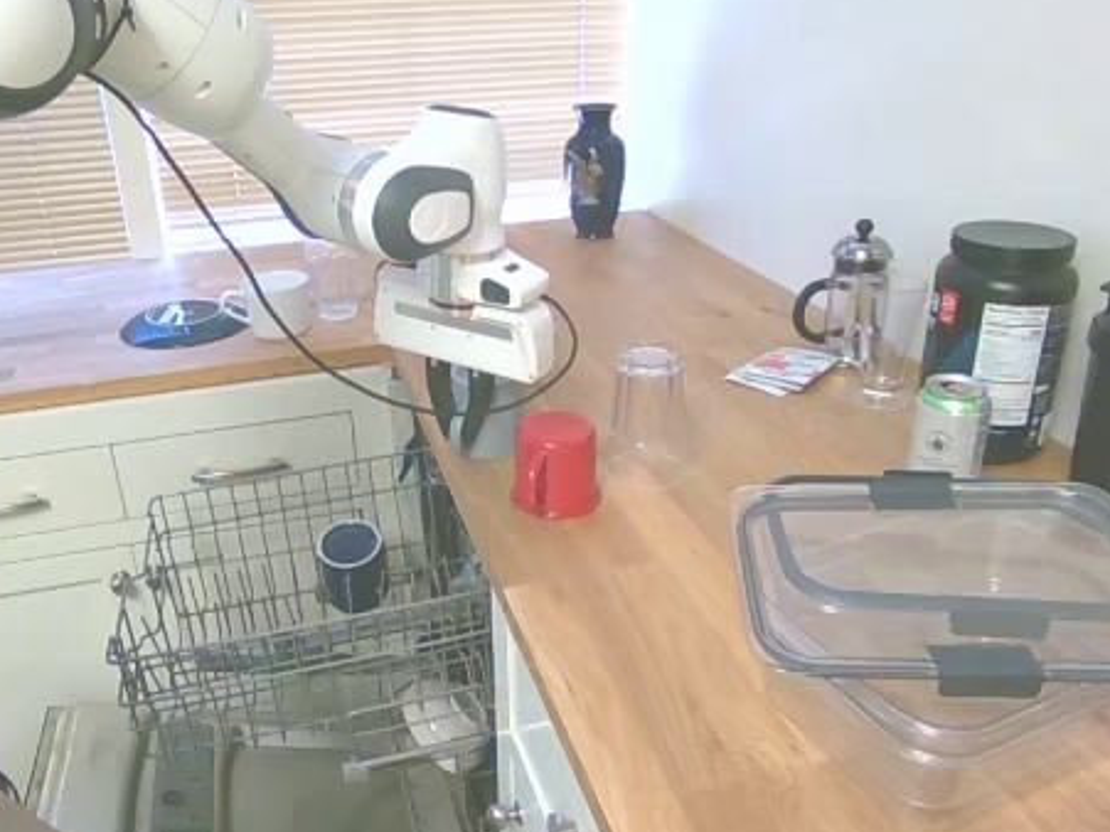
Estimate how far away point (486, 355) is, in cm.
95.1
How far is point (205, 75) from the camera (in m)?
0.646
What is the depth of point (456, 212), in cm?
84.6
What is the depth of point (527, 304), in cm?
90.5
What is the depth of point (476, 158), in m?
0.866
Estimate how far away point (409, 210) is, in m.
0.814
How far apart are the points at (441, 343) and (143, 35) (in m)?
0.449
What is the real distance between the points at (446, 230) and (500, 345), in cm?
14.5
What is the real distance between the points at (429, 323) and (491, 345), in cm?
7.4
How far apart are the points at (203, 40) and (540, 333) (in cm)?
41.6
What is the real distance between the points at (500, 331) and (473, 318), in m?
0.032
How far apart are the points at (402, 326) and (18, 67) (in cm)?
53.7
